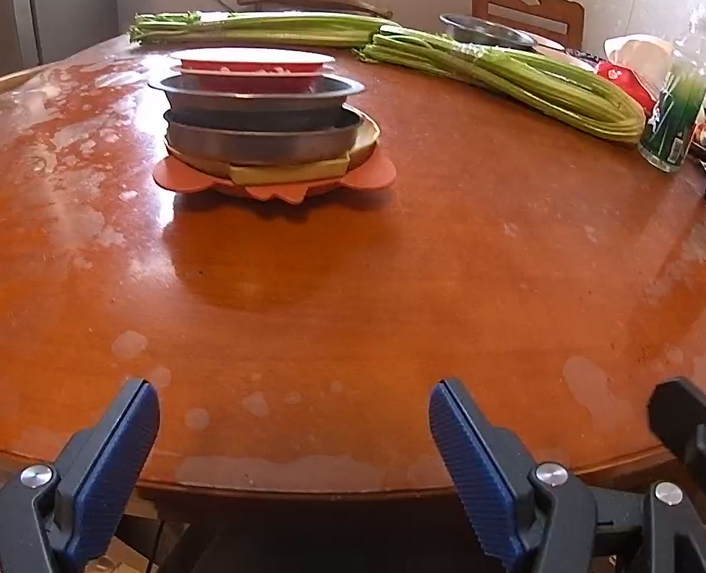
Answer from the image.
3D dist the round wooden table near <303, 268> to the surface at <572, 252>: 20 centimetres
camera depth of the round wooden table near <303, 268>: 25 centimetres
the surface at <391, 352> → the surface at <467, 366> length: 4 centimetres
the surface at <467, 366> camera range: 22 centimetres
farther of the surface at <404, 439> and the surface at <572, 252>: the surface at <572, 252>
